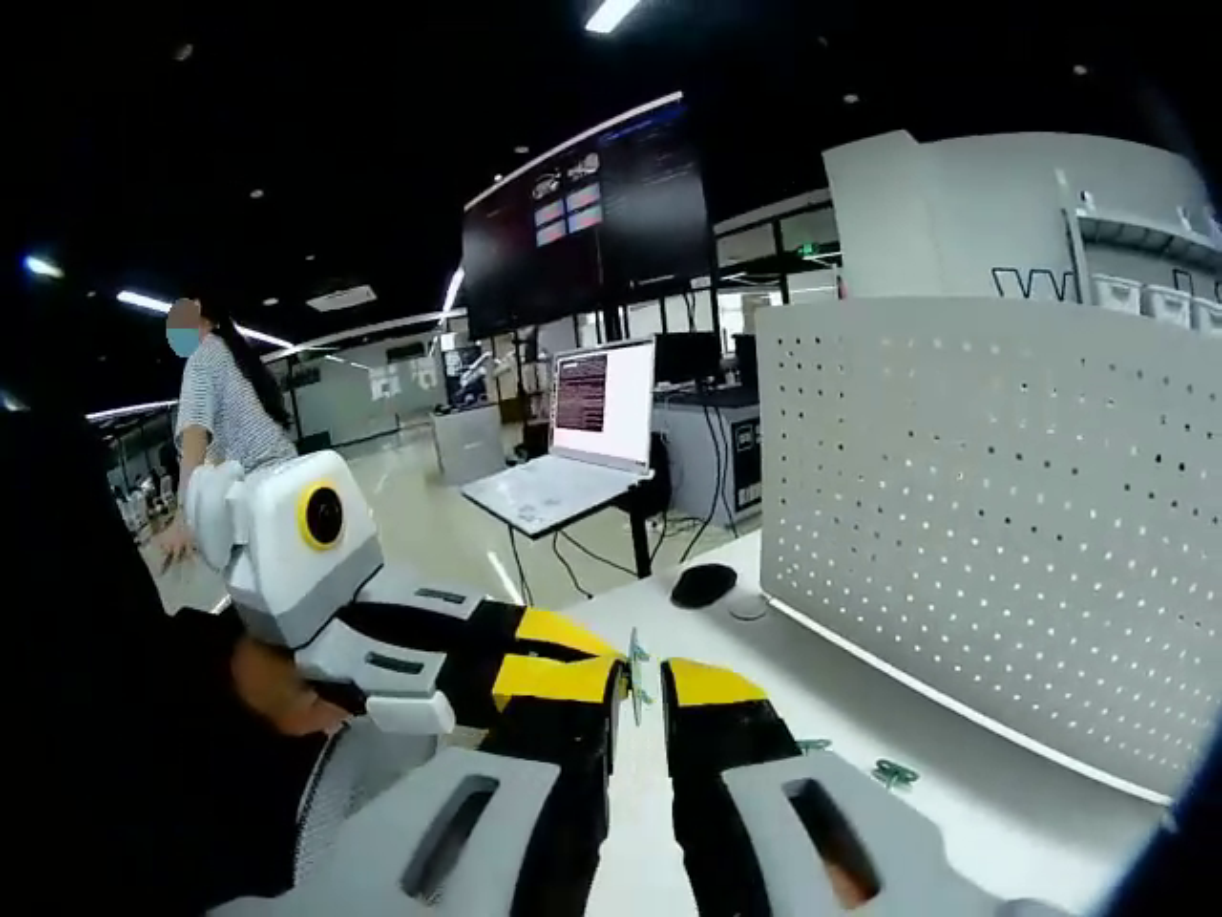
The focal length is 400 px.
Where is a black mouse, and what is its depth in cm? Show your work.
Position in the image: (703, 583)
Endpoints: (673, 590), (738, 582)
Span in the image = √((738 − 673)² + (590 − 582)²) = 65 px
Real span ≈ 9.4 cm
Depth = focal length × real span ÷ span in the image = 400 × 9.4 ÷ 65 = 57.8 cm
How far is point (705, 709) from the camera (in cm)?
7.5
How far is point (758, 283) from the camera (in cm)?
393.8
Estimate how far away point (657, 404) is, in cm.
267.7
